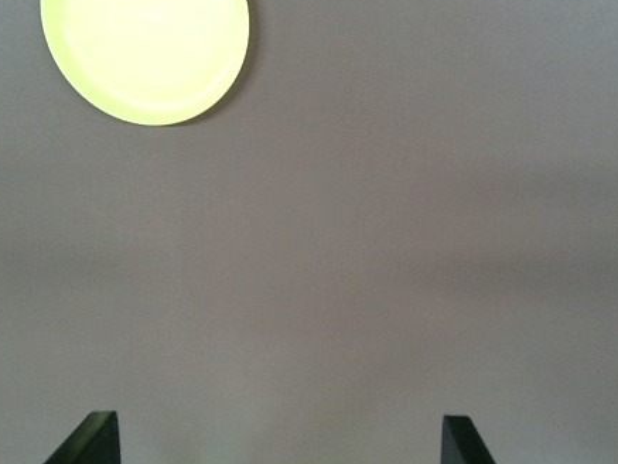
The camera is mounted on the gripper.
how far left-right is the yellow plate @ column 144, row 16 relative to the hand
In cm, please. 14.9 to the left
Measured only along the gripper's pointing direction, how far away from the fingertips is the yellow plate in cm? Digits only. 36.2
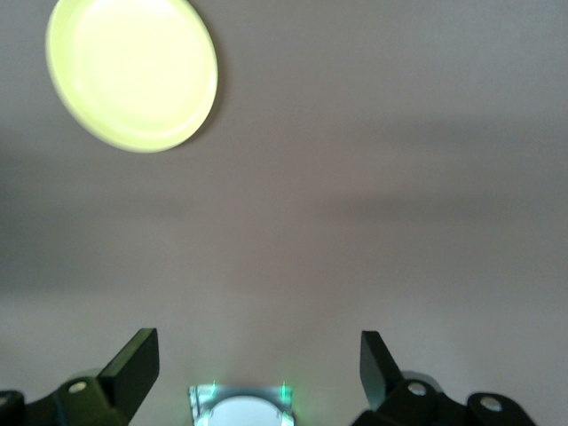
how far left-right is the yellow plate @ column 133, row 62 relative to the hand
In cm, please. 16.4 to the left
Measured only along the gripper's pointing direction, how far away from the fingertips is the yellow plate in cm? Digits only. 25.8
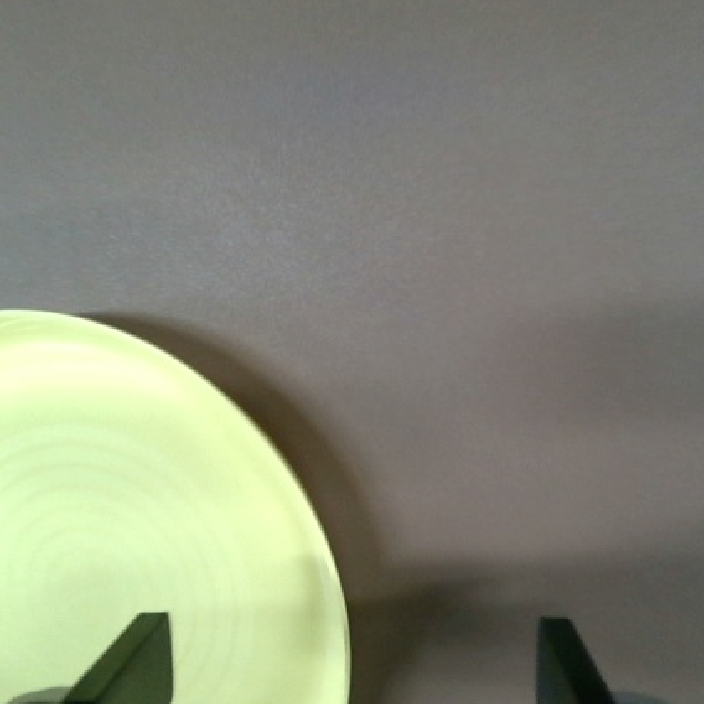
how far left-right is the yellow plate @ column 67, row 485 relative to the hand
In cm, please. 9.1 to the left
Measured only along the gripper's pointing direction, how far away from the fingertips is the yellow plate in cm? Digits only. 3.7
